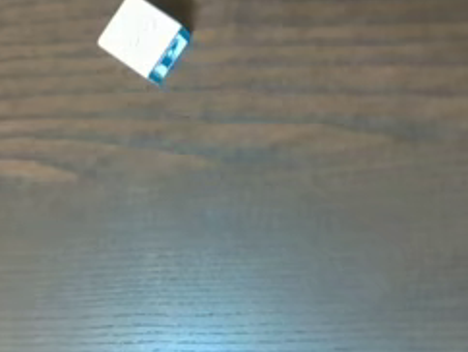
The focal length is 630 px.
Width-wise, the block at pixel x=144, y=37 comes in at 3.7cm.
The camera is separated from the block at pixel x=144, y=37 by 29.6cm.
